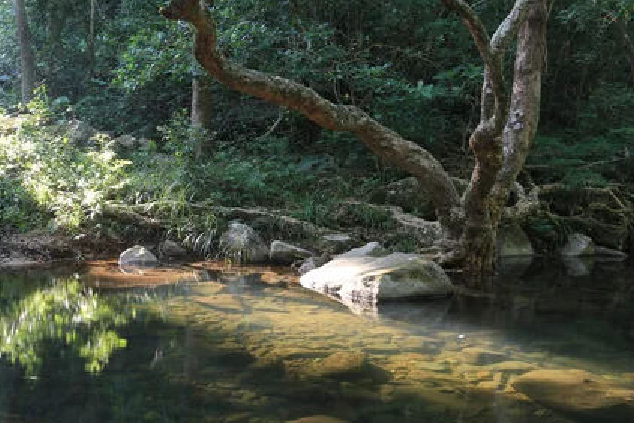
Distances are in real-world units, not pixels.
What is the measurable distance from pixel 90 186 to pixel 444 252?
4739 mm

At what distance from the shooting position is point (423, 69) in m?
11.5

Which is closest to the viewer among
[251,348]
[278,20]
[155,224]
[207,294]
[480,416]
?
[480,416]

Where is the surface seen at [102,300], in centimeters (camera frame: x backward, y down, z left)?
(-593, 84, 202)

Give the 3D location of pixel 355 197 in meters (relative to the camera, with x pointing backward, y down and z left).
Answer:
(-9.81, -0.22, -0.60)

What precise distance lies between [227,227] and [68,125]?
161 inches

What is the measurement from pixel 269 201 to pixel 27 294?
4.17 metres

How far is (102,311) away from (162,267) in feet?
7.71

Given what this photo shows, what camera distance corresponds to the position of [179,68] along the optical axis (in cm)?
926

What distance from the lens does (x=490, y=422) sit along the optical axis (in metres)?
3.28

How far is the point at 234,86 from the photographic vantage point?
6617mm

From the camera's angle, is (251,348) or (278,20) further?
(278,20)

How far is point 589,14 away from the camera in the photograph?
31.3 ft

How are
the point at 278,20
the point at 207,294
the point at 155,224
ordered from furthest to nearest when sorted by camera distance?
the point at 278,20, the point at 155,224, the point at 207,294

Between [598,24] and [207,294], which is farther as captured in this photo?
[598,24]

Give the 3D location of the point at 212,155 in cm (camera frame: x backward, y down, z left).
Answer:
(-1044, -94, 175)

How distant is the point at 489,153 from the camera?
22.1ft

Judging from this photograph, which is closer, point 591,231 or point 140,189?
point 140,189

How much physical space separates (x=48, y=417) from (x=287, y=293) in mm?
3479

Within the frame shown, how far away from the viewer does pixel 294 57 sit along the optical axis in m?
9.47

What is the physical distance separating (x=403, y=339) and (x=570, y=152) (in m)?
6.99

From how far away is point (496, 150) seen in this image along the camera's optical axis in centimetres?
673

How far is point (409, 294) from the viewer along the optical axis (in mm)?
6380
